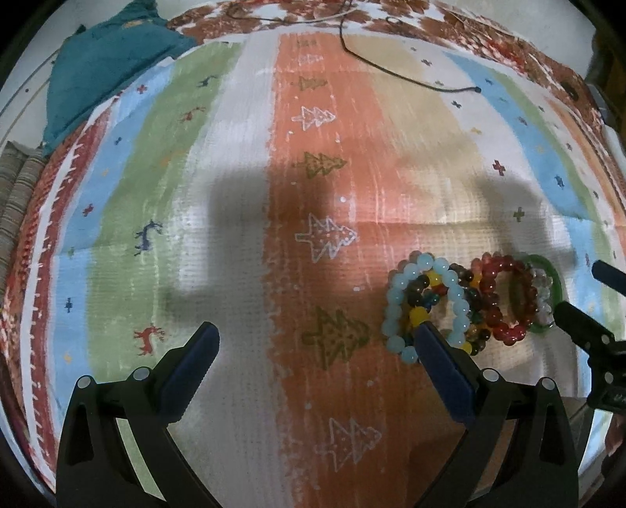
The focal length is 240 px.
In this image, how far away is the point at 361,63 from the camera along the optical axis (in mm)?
245

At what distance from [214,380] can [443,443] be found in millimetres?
164

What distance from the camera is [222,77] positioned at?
23.7 centimetres

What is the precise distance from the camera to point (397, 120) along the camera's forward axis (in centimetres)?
20.7

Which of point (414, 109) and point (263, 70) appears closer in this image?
point (414, 109)

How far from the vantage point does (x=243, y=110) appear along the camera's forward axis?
20.9 cm

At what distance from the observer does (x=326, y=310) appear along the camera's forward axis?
0.483 feet

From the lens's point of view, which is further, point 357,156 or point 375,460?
point 357,156

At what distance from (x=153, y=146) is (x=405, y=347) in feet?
0.992

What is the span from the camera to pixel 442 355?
0.257 ft

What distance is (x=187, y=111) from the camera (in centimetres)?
21.6

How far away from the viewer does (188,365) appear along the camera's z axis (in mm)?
75

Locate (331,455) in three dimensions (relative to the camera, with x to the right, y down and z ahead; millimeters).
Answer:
(9, 120, 110)

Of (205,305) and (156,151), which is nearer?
(205,305)

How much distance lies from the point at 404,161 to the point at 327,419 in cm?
20.5

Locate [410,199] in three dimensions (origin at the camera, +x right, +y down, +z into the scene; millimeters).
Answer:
(73, -46, 175)

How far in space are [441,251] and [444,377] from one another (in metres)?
0.111

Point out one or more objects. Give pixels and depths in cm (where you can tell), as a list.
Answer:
- striped cloth (243,164): 18.2 cm
- pale blue bead bracelet (395,309)
